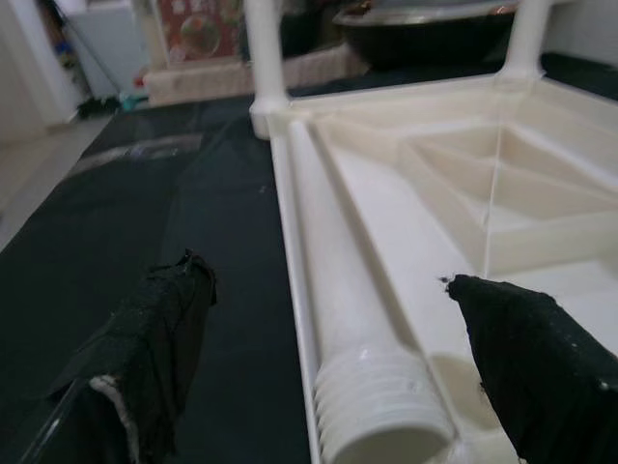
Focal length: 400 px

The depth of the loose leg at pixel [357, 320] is 7.3 inches.
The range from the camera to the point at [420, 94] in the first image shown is 18.7 inches.
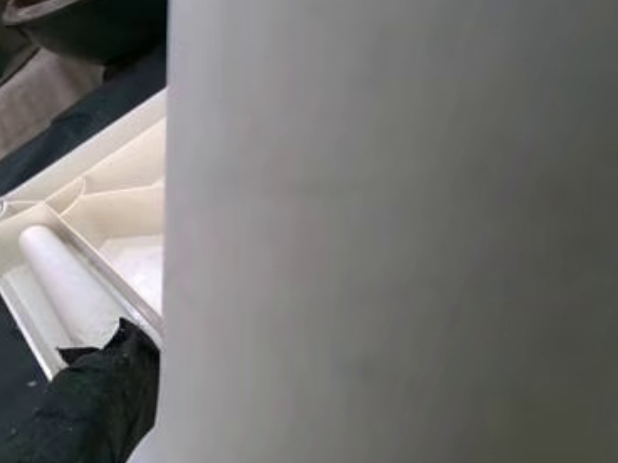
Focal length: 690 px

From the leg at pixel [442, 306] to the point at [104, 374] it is 2.0 inches.
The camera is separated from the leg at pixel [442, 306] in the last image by 2.0 inches.
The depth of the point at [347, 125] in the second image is 2.0 inches.
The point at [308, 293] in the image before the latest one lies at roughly 8.7 inches from the camera.
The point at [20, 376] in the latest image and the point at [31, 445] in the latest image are 11.8 inches apart.
